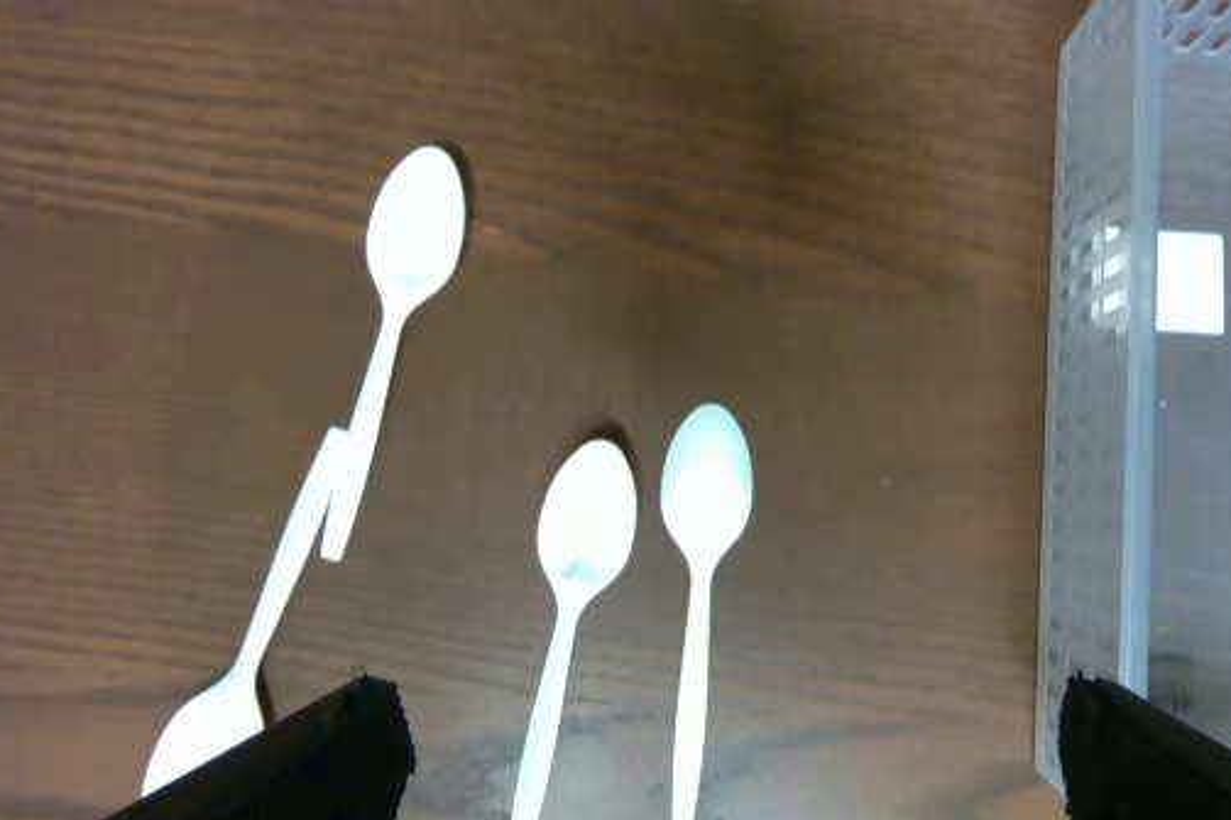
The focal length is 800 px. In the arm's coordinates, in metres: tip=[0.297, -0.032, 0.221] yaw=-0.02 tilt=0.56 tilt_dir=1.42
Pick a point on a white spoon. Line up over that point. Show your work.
White spoon: at (706, 485)
Going straight down, the gripper lands at: (672, 577)
Offset right in the image ≈ 0.012 m
Offset up in the image ≈ 0.037 m
Image right, in the arm's axes = (cos(yaw), sin(yaw)) = (cos(-0.02), sin(-0.02)) = (1.000, -0.020)
Image up, in the arm's axes = (-sin(yaw), cos(yaw)) = (0.020, 1.000)
Move = offset right * image right + offset up * image up = 0.012 * (1.000, -0.020) + 0.037 * (0.020, 1.000) = (0.013, 0.037) m
Target = tip + move = (0.297, -0.032) + (0.013, 0.037) = (0.310, 0.005) m
Distance to move = sqrt(0.013^2 + 0.037^2) = 0.039 m
Lined up before moving (within 0.02 m)? 0.039 >= 0.02, so no
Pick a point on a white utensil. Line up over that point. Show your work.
White utensil: at (216, 720)
Going straight down, the gripper lands at: (672, 577)
Offset right in the image ≈ -0.177 m
Offset up in the image ≈ -0.058 m
Image right, in the arm's axes = (cos(yaw), sin(yaw)) = (cos(-0.02), sin(-0.02)) = (1.000, -0.020)
Image up, in the arm's axes = (-sin(yaw), cos(yaw)) = (0.020, 1.000)
Move = offset right * image right + offset up * image up = -0.177 * (1.000, -0.020) + (-0.058) * (0.020, 1.000) = (-0.178, -0.054) m
Target = tip + move = (0.297, -0.032) + (-0.178, -0.054) = (0.119, -0.086) m
Distance to move = sqrt((-0.178)^2 + (-0.054)^2) = 0.186 m
Lined up before moving (within 0.02 m)? 0.186 >= 0.02, so no
